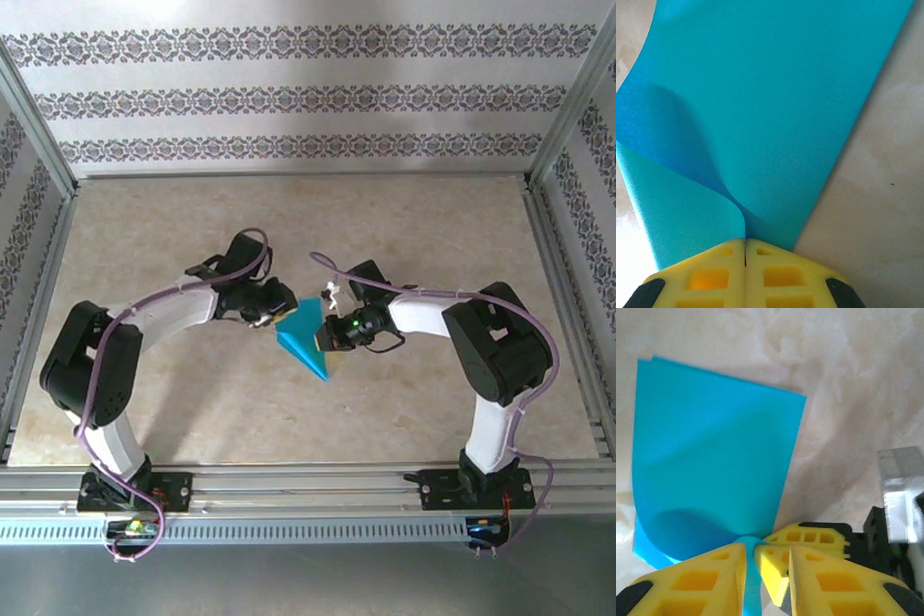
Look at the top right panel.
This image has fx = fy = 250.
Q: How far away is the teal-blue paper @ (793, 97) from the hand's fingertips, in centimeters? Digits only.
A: 5.8
